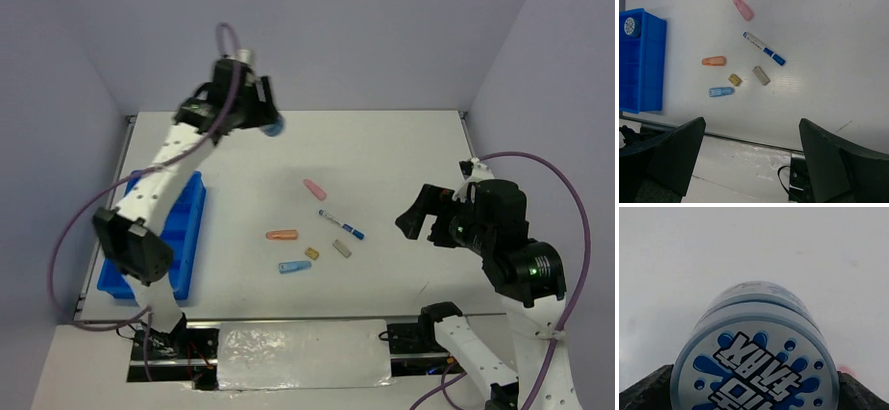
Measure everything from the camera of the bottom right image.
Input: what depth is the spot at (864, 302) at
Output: approx. 486mm
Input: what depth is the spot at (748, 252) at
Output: approx. 448mm
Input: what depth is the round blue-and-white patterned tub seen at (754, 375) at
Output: approx. 129mm
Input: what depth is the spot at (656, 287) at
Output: approx. 414mm
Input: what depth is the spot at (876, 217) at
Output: approx. 506mm
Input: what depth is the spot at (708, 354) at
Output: approx. 128mm
